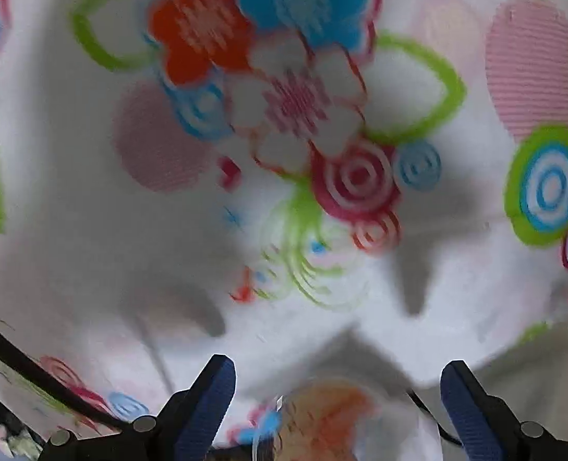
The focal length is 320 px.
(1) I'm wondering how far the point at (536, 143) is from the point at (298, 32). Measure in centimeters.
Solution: 9.0 cm
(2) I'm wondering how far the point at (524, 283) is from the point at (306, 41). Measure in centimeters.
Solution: 13.4 cm
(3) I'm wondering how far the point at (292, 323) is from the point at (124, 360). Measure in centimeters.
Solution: 8.8 cm
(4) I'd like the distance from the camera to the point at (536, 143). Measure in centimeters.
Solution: 8.7 cm
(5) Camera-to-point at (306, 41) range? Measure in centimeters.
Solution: 7.9 cm
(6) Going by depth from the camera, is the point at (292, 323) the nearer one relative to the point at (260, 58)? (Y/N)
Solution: N
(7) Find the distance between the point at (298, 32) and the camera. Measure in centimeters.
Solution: 7.7 cm
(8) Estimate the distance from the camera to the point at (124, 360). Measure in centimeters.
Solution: 13.5 cm
